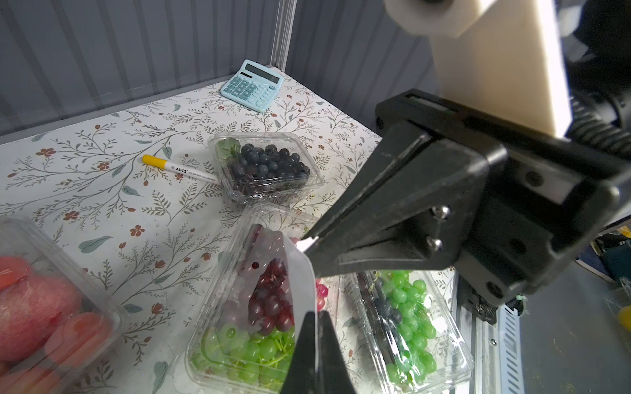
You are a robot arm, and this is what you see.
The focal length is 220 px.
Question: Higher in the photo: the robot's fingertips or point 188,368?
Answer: the robot's fingertips

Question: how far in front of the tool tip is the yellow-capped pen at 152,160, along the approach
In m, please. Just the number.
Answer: 0.296

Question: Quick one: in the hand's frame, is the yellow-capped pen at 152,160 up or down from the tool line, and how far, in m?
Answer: 0.030 down

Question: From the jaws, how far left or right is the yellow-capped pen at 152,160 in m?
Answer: 0.275 left

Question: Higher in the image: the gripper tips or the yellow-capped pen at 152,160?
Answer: the yellow-capped pen at 152,160

